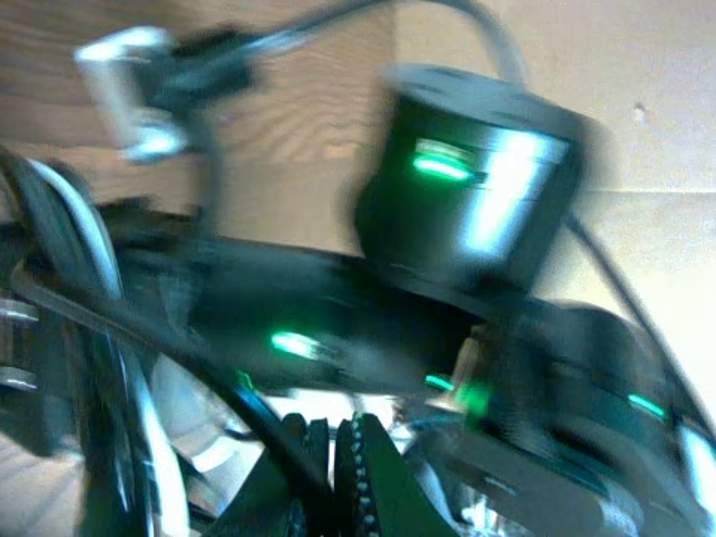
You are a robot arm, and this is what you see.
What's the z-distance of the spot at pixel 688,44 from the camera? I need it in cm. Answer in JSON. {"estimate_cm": 65.1}
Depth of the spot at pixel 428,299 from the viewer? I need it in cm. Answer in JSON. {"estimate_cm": 17.6}
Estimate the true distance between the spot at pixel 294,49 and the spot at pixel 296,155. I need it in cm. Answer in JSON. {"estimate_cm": 11.3}
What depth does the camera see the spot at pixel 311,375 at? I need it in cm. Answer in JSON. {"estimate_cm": 17.2}
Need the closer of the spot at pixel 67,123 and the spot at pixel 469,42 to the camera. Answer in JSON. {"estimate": "spot at pixel 67,123"}
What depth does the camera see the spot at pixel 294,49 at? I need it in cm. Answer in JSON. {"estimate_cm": 52.3}
